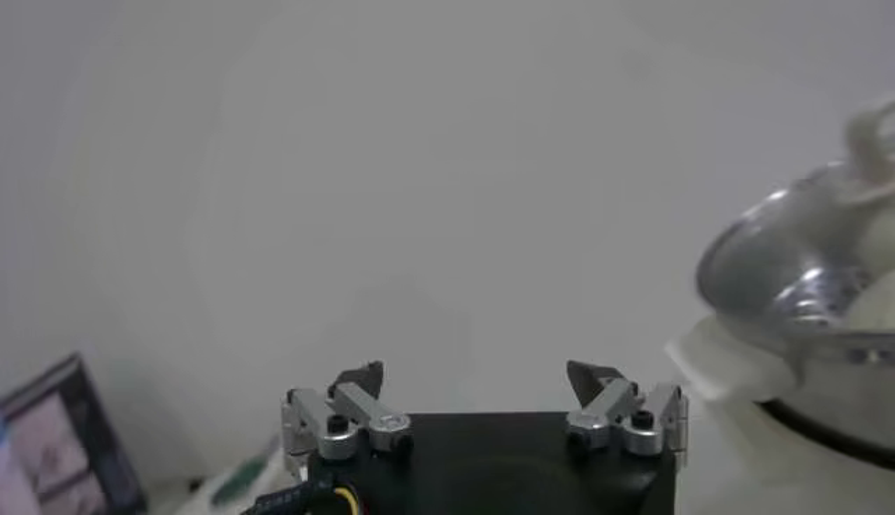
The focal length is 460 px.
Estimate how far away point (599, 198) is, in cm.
58.2
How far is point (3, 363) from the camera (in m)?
0.77
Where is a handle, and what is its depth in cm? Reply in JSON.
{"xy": [732, 371], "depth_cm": 25.3}
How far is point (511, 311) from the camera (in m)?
0.62
